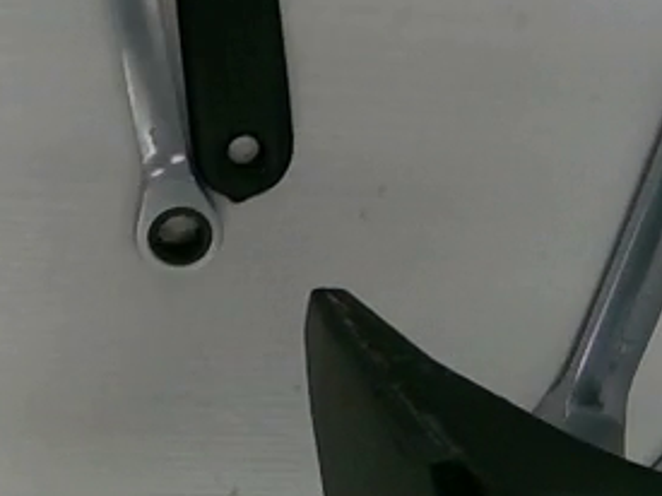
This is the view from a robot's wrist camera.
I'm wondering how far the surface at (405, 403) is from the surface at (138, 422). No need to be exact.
about 7 in

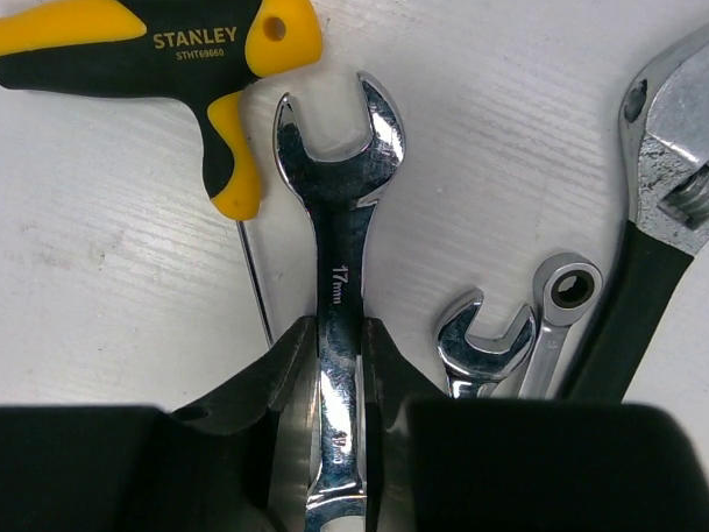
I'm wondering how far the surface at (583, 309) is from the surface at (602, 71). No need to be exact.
about 3 in

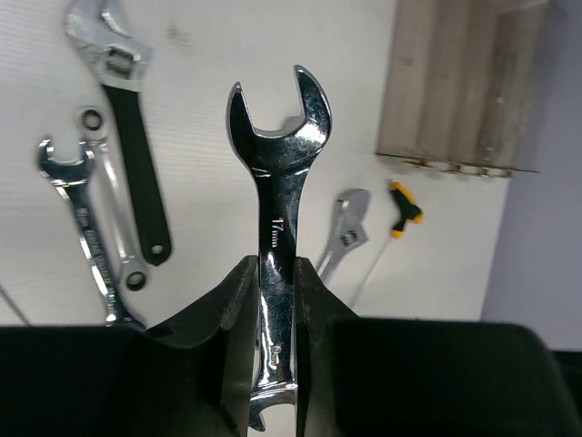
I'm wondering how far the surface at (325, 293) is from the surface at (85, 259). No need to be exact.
about 8 in

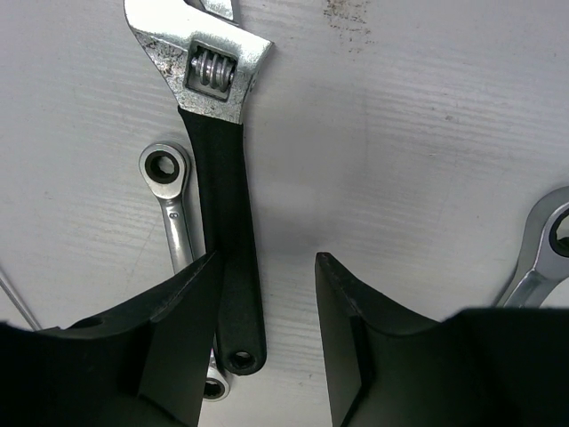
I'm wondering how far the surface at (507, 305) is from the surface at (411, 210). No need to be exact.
about 3 in

